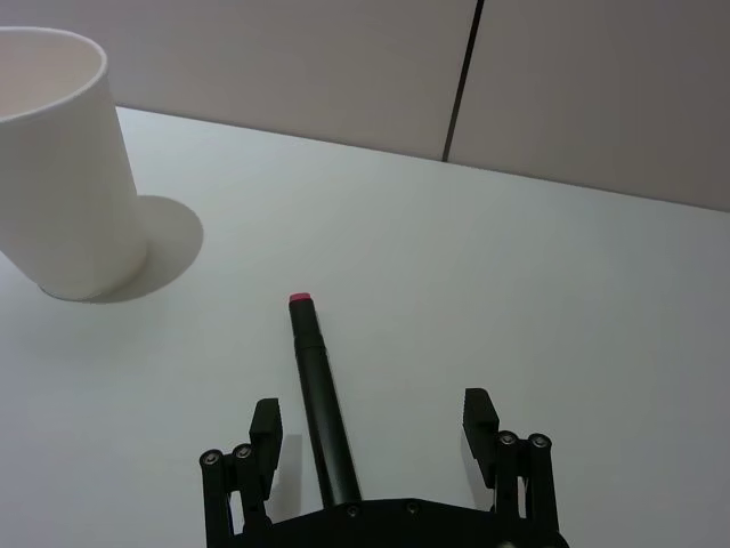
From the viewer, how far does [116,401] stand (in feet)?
0.745

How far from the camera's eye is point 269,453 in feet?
0.490

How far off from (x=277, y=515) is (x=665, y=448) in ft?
0.643

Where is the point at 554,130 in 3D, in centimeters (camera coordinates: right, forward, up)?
(14.4, 33.4, 10.8)

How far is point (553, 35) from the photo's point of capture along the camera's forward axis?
0.940ft

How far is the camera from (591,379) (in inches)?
9.76

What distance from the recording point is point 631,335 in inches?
10.53

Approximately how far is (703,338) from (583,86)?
7.11 inches

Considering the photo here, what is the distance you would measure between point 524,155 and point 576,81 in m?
0.065

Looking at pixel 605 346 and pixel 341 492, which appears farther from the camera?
pixel 605 346

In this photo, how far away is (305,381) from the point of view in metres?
0.218

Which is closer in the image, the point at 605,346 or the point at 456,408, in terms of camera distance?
the point at 456,408

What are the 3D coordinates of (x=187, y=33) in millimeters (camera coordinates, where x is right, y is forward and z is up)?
(-130, 333, 180)

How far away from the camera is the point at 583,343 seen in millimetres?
262

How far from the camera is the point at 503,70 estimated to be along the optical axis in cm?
30.9

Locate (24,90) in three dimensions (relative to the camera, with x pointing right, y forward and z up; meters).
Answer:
(-0.174, 0.230, 0.095)

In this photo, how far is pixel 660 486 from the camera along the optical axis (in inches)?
8.52

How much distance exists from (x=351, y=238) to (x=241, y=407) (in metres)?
0.133

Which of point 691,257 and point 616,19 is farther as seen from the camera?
point 691,257

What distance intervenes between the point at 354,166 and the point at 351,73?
0.222 feet

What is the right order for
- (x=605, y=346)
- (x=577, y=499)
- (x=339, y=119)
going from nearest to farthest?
(x=577, y=499), (x=605, y=346), (x=339, y=119)

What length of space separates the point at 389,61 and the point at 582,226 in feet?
0.596

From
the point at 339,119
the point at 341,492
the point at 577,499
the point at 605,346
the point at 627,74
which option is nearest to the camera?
the point at 341,492
